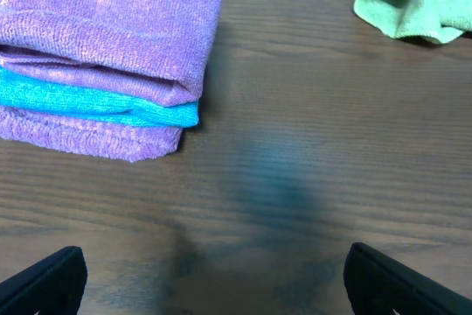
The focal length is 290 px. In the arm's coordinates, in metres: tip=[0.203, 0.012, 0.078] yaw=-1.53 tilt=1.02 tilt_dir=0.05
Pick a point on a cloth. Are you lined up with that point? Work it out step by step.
Cloth: pixel (1, 87)
Where the gripper would land if lowered vertically: (209, 293)
Error right in the picture ≈ -0.142 m
Error up in the picture ≈ 0.118 m
Picture right, in the arm's axes = (cos(yaw), sin(yaw)) = (cos(-1.53), sin(-1.53)) = (0.041, -0.999)
Picture up, in the arm's axes = (-sin(yaw), cos(yaw)) = (0.999, 0.041)
Move = error right × picture right + error up × picture up = -0.142 × (0.041, -0.999) + 0.118 × (0.999, 0.041) = (0.112, 0.147) m
Goal = tip + move = (0.203, 0.012) + (0.112, 0.147) = (0.315, 0.159) m
Length of the move = √(0.112² + 0.147²) = 0.185 m
Lined up (within 0.02 m)? 0.185 ≥ 0.02, so no
